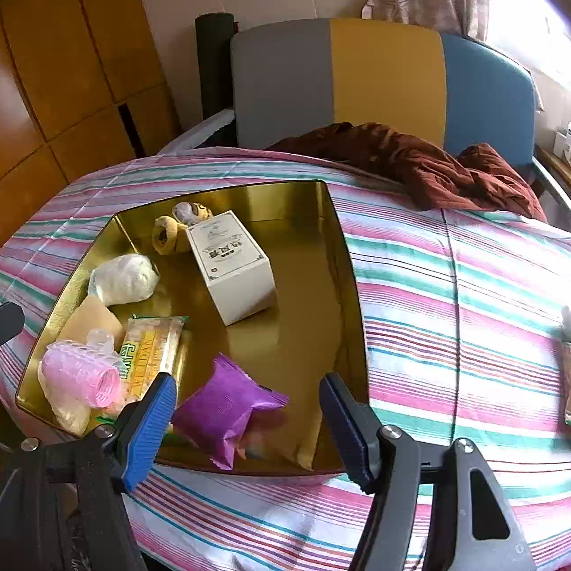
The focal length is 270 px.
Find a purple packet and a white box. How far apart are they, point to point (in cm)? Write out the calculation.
Purple packet: pixel (227, 406), depth ~ 15.3 cm
White box: pixel (231, 264), depth ~ 21.3 cm
Difference across the image ~ 9.1 cm
Depth difference = 21.3 - 15.3 = 6.0 cm
Distance = sqrt(difference across the image**2 + depth difference**2) = sqrt(9.1**2 + 6.0**2) = 10.9 cm
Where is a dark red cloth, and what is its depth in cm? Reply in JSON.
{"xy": [432, 170], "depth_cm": 28.0}
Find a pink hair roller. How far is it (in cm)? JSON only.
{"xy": [82, 377], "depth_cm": 15.9}
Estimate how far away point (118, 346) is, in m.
0.22
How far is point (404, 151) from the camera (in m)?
0.30
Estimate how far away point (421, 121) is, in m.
0.59
